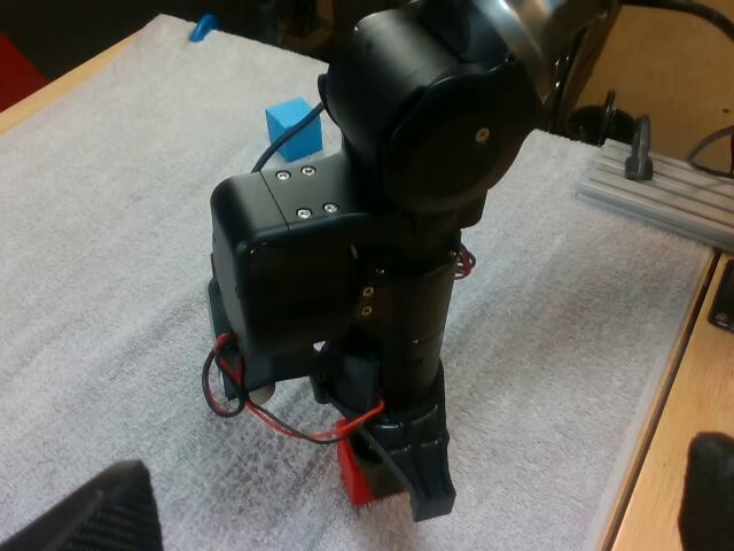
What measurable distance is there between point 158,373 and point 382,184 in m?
0.344

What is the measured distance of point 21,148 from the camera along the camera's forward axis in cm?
70.7

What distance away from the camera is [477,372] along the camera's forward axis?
20.84 inches

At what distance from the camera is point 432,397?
0.357 metres

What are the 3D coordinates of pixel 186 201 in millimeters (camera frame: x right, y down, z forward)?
(-184, -81, 659)

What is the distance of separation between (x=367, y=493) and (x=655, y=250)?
14.57 inches

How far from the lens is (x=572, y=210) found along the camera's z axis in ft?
2.165

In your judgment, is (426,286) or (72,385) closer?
(426,286)

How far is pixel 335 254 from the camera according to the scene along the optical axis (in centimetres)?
26.4

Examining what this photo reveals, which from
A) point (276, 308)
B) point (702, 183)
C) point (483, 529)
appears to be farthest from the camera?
point (702, 183)

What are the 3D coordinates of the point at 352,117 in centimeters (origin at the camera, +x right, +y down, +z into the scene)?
(-1.0, -5.9, 24.1)

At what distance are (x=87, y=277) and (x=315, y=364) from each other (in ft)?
1.090

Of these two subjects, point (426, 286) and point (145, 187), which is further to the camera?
point (145, 187)

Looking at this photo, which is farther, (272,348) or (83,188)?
(83,188)

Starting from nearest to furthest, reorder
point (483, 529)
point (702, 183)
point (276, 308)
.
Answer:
1. point (276, 308)
2. point (483, 529)
3. point (702, 183)

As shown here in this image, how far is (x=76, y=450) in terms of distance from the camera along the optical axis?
0.481m

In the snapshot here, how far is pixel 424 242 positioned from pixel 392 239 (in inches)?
0.58

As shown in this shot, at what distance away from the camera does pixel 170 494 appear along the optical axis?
0.461m

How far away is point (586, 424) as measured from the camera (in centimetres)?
50.1

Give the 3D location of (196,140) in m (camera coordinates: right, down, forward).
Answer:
(-0.191, -0.152, 0.724)

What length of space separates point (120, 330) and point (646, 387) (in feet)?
1.327

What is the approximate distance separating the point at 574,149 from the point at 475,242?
182 millimetres

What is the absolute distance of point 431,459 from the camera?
0.354 meters
